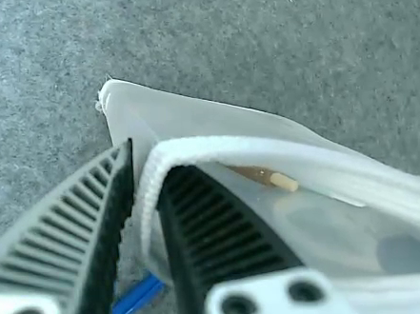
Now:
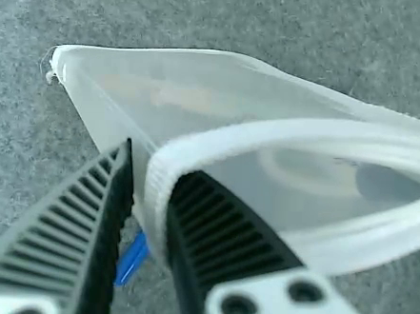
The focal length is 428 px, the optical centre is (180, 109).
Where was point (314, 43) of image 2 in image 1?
[349, 140]
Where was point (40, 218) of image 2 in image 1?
on the gripper
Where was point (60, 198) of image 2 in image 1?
on the gripper
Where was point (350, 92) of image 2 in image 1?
hidden
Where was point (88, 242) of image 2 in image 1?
on the gripper
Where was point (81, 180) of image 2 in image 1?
on the gripper
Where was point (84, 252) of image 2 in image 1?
on the gripper
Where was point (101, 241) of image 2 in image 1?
on the gripper
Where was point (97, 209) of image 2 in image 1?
on the gripper
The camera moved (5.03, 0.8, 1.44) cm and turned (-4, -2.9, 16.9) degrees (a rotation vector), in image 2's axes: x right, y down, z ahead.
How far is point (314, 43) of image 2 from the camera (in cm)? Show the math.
In image 1: (349, 140)
Lens distortion: small
Corrected for the turn = (349, 140) rotated by (4, 2.9, -16.9) degrees = (372, 56)
Shift in x = 372 - 314 = 58 px
Pixels from centre = 372 - 180 = 192 px
Depth = (focal length · move right - pixels from centre · move ahead) / shift = (428 · 5.03 - 192 · 1.44) / 58 = (2152.84 - 276.48) / 58 = 1876.36 / 58 = 32.4 cm
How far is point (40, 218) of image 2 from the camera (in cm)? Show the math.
In image 1: it moves with the camera, so can't triangulate
Estimated depth ≈ 9.8 cm
